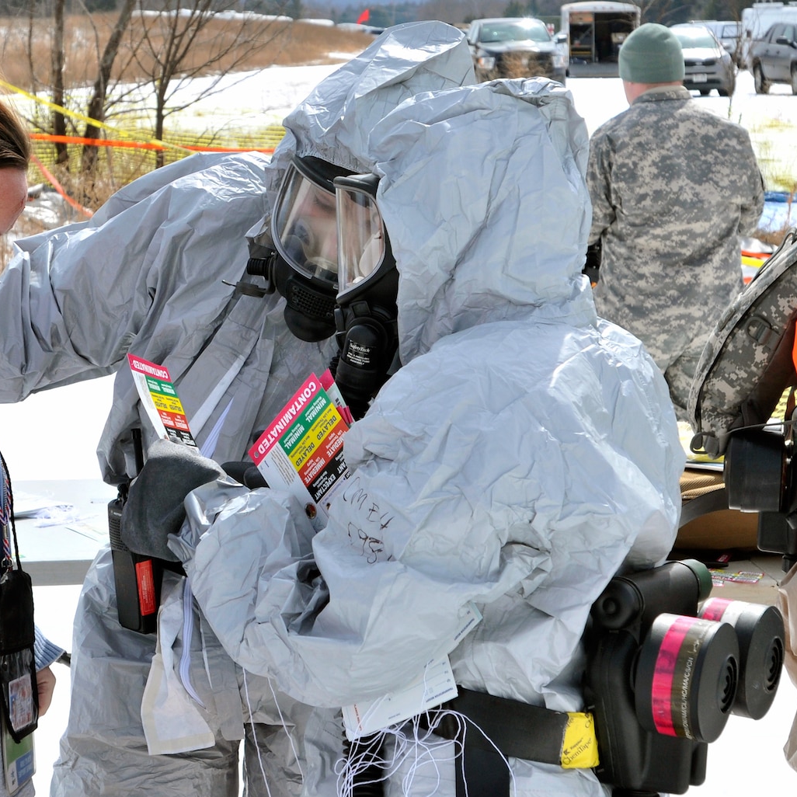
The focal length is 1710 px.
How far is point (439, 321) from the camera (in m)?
1.57
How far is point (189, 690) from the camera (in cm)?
169.1
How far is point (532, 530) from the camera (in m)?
1.44
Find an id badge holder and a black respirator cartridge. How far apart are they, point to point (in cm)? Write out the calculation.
Id badge holder: at (15, 653), depth ≈ 158.5 cm
Black respirator cartridge: at (687, 677), depth ≈ 145.3 cm
Gap across the image ≈ 58.5 cm
Depth gap = 158.5 − 145.3 = 13.2 cm
Total distance = √(gap across the image² + depth gap²) = √(58.5² + 13.2²) = 60.0 cm
